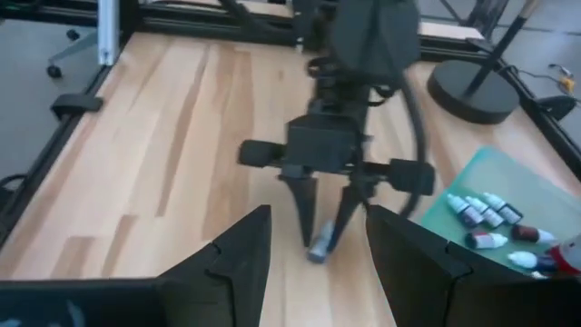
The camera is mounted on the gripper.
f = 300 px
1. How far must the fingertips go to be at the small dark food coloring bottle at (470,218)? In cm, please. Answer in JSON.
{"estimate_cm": 32.0}
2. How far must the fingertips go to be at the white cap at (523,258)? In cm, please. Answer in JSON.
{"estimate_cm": 34.3}
